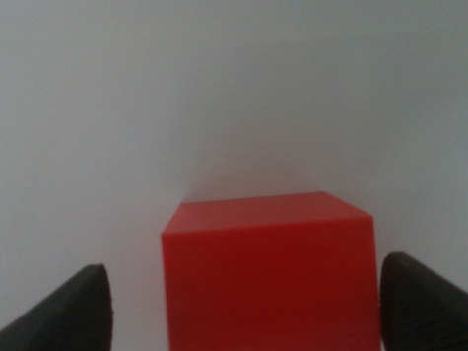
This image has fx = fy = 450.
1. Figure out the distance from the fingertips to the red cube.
0.5 inches
